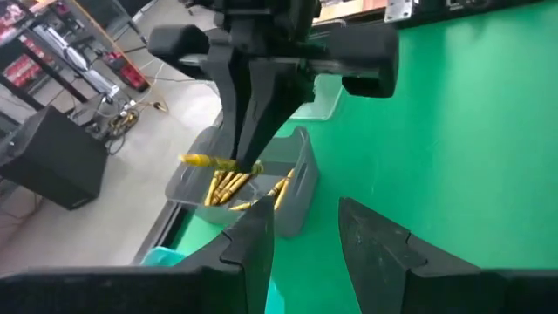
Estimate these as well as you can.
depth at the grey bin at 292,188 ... 0.335 metres.
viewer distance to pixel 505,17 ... 0.470 metres.
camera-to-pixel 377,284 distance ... 0.073 metres.
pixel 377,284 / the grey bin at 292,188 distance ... 0.263 metres.
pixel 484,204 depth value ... 0.308 metres.
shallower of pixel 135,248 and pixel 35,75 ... Pixel 135,248.
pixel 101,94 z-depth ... 3.239 metres.
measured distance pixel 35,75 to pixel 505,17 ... 4.313 metres.
